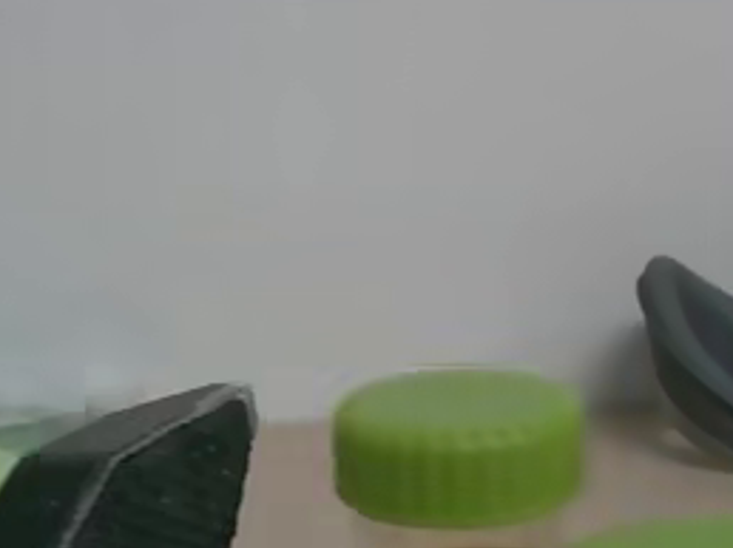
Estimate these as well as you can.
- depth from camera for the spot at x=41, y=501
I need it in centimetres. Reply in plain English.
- The range from the camera to the spot at x=41, y=501 is 7.2 cm.
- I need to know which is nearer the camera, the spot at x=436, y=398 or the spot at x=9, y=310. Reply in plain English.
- Of the two, the spot at x=436, y=398 and the spot at x=9, y=310, the one nearest the camera is the spot at x=436, y=398.
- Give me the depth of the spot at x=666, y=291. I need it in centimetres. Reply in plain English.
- The spot at x=666, y=291 sits 58.5 cm from the camera.
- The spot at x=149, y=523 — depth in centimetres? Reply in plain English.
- From the lens, the spot at x=149, y=523 is about 7.9 cm away.
